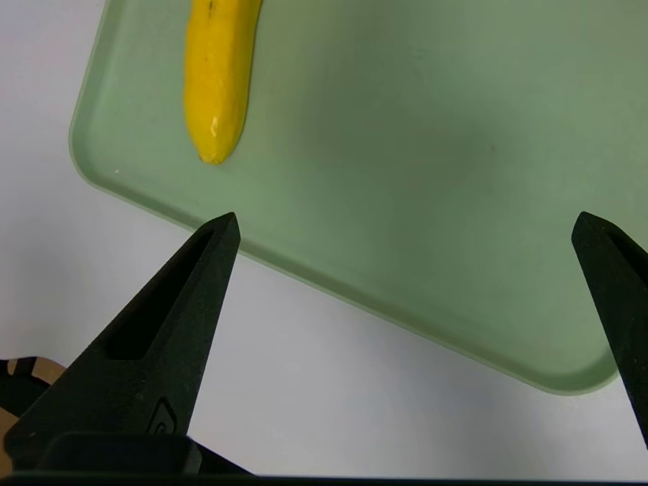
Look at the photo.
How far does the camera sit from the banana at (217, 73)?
~26.0 centimetres
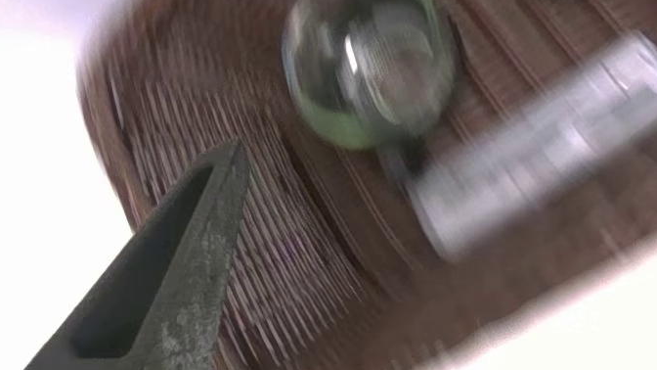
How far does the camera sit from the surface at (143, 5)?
~29.1 centimetres
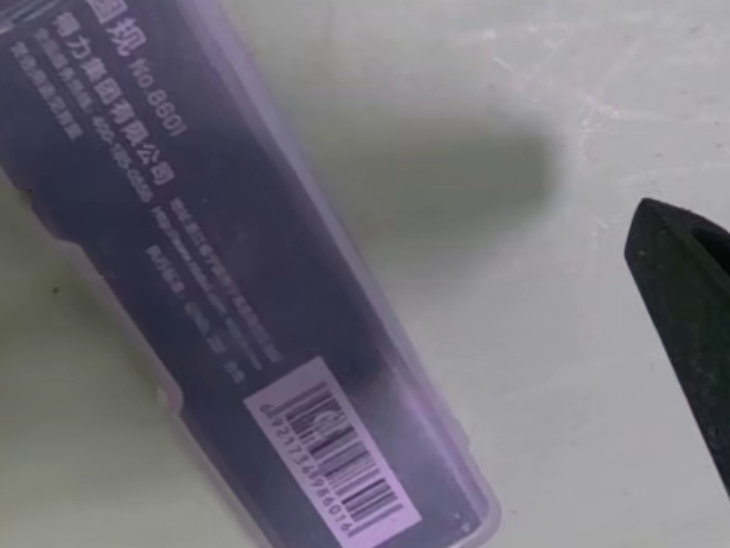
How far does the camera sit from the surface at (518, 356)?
~15.8 centimetres
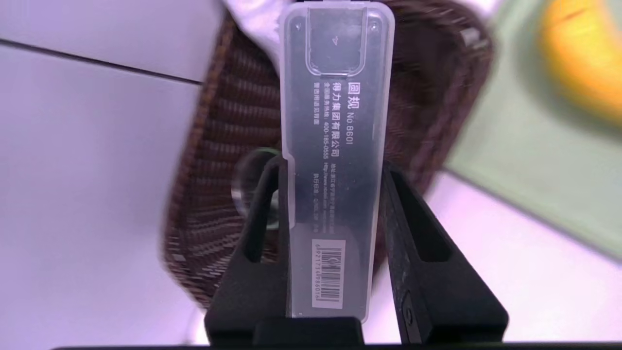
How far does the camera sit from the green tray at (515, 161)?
~23.7 centimetres
